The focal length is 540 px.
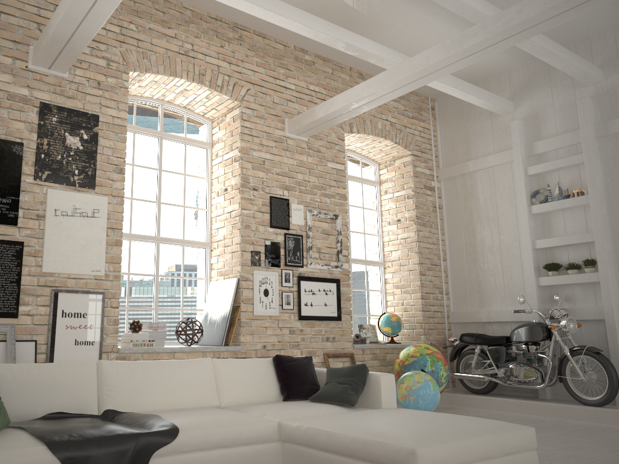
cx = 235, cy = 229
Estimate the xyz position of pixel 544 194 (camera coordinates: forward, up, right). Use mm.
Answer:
(7246, 471, 4156)

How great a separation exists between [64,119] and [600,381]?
21.3ft

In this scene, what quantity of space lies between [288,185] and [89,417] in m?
4.00

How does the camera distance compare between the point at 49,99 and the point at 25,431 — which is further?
the point at 49,99

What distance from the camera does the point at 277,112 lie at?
6842 mm

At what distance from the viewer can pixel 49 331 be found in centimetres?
484

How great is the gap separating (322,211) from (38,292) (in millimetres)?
3702

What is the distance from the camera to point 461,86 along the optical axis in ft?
23.1

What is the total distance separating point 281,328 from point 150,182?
2.33m

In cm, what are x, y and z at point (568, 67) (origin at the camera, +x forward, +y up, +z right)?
(642, 192, 397)

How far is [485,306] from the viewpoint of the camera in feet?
25.4

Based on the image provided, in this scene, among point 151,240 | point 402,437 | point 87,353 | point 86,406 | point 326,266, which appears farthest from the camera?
point 326,266

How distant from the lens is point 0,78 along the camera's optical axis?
4.97 m

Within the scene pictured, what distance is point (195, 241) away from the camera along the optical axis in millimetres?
6648

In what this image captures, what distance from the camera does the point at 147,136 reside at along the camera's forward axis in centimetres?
653

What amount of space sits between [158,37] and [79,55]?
131 centimetres

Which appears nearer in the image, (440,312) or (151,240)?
(151,240)

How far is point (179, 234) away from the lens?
655cm

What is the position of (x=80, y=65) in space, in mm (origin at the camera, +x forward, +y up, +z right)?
(5436, 1652, -1559)

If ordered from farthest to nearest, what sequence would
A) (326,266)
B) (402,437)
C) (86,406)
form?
1. (326,266)
2. (86,406)
3. (402,437)

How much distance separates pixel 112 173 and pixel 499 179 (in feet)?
18.3

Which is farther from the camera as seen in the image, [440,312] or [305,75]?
[440,312]

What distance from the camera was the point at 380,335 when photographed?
8.25m
